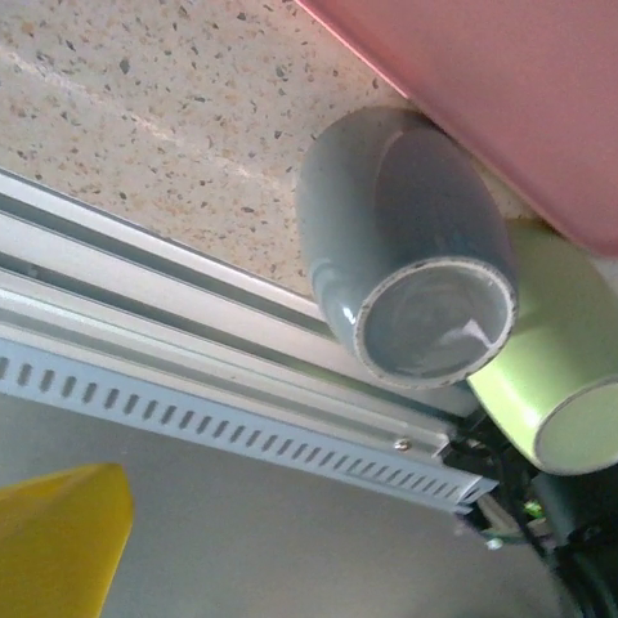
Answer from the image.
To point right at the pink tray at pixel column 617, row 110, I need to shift 11 cm right and 5 cm up.
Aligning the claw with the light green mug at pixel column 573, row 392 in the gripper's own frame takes 7 cm right and 4 cm down.
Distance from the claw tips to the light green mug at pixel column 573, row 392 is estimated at 12 cm.
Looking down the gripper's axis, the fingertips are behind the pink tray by 18 cm.
